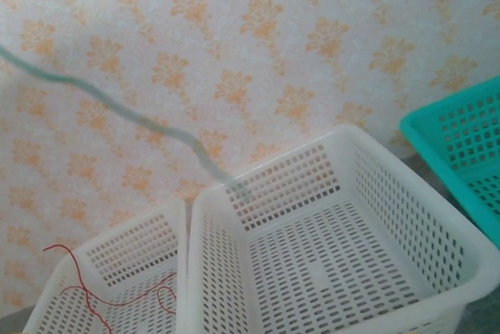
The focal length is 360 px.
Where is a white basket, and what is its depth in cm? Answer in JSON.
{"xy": [344, 256], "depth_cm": 45.8}
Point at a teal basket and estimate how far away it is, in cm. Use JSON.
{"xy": [455, 132], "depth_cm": 44.9}
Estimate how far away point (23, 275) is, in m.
0.76
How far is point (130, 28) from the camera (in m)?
0.49
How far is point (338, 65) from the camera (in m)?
0.50
